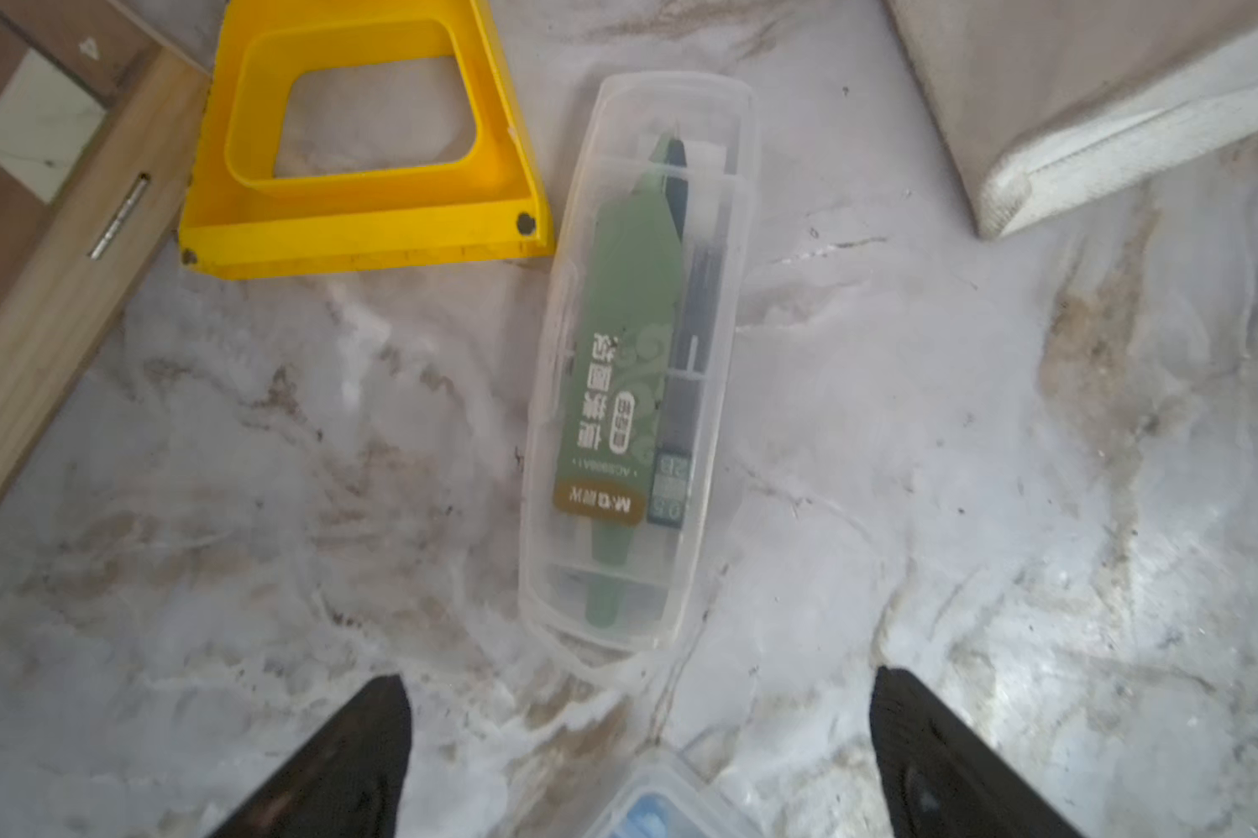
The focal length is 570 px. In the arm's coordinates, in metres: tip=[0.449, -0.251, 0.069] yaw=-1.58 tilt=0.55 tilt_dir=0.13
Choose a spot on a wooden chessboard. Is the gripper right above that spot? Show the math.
Wooden chessboard: pixel (24, 112)
Going straight down, the gripper lands at: (659, 621)
Gap right in the picture ≈ -0.148 m
Gap up in the picture ≈ 0.115 m
Picture right, in the arm's axes = (cos(yaw), sin(yaw)) = (cos(-1.58), sin(-1.58)) = (-0.009, -1.000)
Picture up, in the arm's axes = (-sin(yaw), cos(yaw)) = (1.000, -0.009)
Move = gap right × picture right + gap up × picture up = -0.148 × (-0.009, -1.000) + 0.115 × (1.000, -0.009) = (0.116, 0.147) m
New position = tip + move = (0.449, -0.251) + (0.116, 0.147) = (0.565, -0.104) m
Distance to move = √(0.116² + 0.147²) = 0.187 m
Lined up (within 0.02 m)? 0.187 ≥ 0.02, so no
